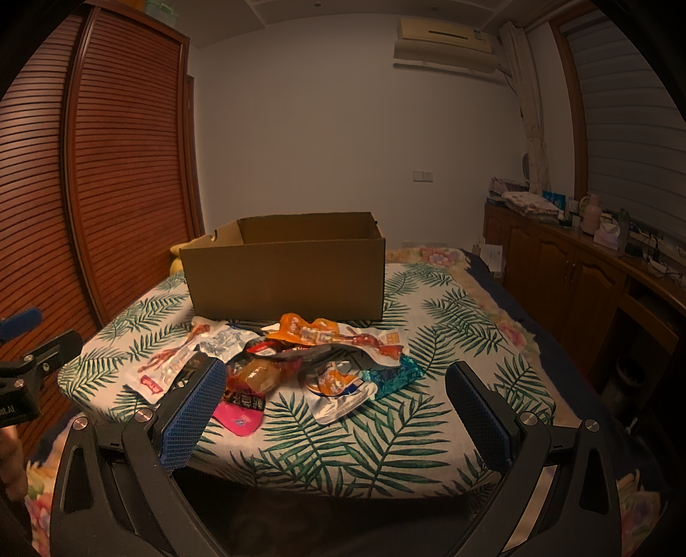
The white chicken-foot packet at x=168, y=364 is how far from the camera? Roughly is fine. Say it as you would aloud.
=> Twenty-seven centimetres.
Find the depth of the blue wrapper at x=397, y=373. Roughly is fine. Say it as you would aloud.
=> Twenty-six centimetres.
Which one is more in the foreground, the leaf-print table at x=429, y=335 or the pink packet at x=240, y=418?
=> The pink packet.
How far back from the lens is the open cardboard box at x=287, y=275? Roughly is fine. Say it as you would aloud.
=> Thirty-six centimetres.
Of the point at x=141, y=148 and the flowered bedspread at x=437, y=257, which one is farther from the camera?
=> The flowered bedspread at x=437, y=257.
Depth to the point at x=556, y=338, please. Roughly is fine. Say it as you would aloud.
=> One hundred ten centimetres.
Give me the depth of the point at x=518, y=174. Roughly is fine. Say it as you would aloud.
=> One hundred eighty-three centimetres.
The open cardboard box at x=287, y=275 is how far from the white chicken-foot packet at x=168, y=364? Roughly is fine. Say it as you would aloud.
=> Twenty centimetres.
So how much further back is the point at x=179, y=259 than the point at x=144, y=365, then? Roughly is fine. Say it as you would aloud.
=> Seventy-six centimetres.
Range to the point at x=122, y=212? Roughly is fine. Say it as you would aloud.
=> Seventy-four centimetres.
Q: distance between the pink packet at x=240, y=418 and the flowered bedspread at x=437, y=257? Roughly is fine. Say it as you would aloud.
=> One hundred thirty-four centimetres.
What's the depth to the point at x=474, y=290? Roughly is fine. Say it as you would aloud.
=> One hundred two centimetres.
